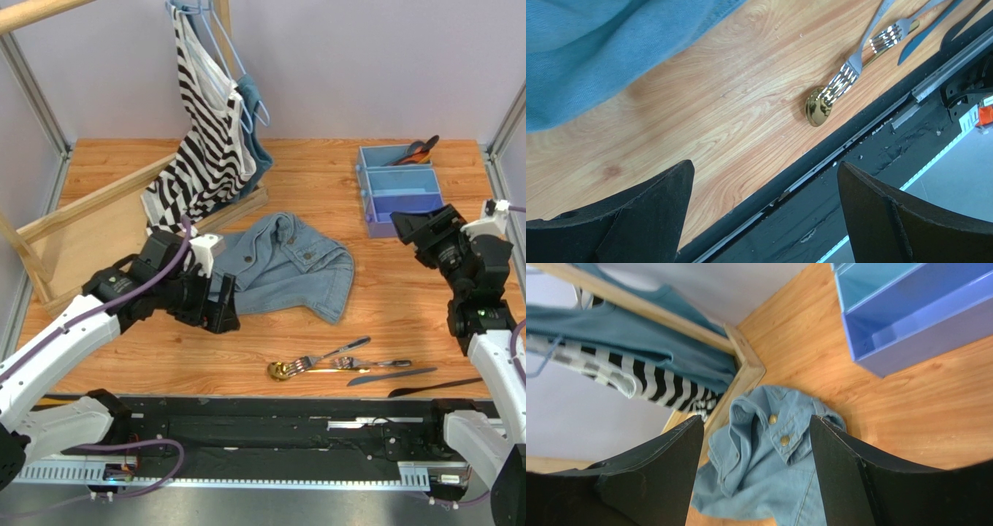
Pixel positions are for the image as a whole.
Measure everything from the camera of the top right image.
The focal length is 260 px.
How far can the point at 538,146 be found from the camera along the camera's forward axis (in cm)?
22.2

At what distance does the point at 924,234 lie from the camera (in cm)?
6.6

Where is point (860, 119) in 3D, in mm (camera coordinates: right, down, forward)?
(139, -17, 358)

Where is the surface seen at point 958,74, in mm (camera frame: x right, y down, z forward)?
(302, -86, 386)

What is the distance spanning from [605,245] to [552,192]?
219mm

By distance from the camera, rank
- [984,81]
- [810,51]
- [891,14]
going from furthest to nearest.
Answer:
[984,81] → [891,14] → [810,51]

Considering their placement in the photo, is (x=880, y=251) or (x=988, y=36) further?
(x=988, y=36)

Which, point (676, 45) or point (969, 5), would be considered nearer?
point (676, 45)

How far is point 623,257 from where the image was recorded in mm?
78

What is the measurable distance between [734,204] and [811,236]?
0.125 m

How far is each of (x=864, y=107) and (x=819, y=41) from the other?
11.9 cm

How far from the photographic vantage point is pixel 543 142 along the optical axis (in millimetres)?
222

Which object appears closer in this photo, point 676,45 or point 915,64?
point 676,45

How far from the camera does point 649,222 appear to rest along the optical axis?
9.4 cm

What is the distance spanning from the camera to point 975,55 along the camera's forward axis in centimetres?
39.9

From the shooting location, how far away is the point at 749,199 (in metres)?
0.323

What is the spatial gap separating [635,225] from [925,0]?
414 mm

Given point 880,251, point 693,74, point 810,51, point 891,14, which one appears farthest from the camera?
point 891,14

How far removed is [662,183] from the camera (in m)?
0.106

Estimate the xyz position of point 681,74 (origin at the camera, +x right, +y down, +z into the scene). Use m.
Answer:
(-0.073, -0.054, 0.250)

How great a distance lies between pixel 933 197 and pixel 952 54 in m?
0.241

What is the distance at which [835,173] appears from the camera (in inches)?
13.79

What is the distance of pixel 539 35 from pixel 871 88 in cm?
33.0
